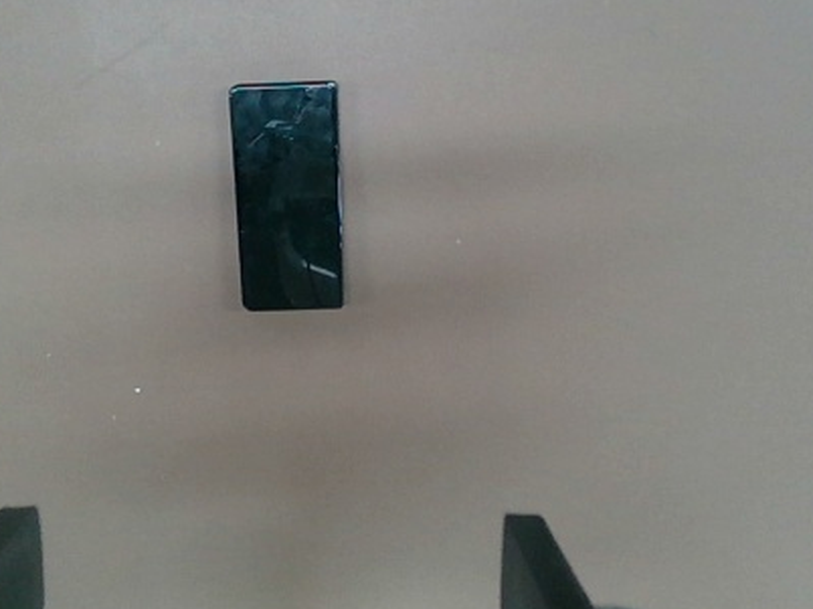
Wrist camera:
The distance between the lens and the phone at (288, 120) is 52 cm.
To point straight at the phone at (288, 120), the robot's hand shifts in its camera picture up.
